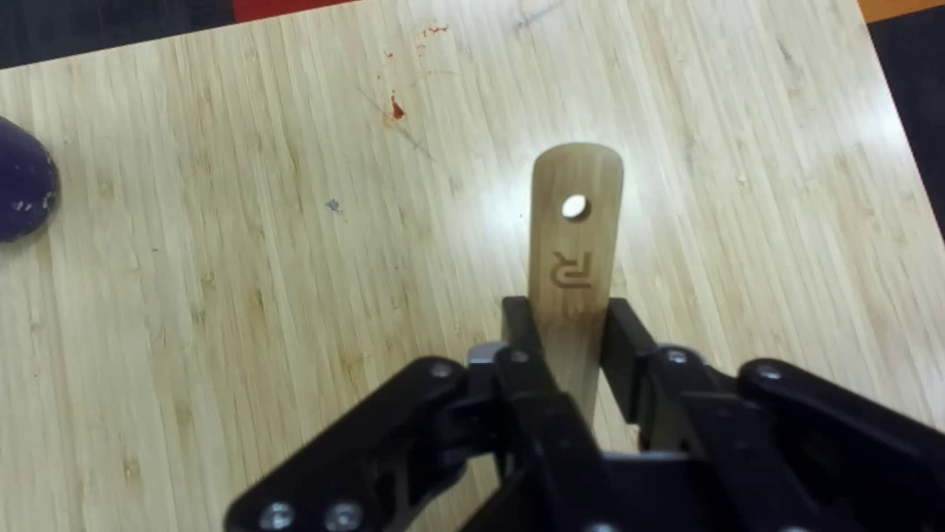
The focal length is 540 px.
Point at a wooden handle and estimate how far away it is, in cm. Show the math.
Location: (579, 168)
Edges: (528, 275), (609, 284)
Span in pixels = √((609 − 528)² + (284 − 275)²) = 81 px
Real span ≈ 2.4 cm
Distance = focal length × real span ÷ span in pixels = 540 × 2.4 ÷ 81 = 16.0 cm
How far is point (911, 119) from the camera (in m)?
1.229
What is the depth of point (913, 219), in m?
0.323
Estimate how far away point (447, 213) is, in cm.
31.7
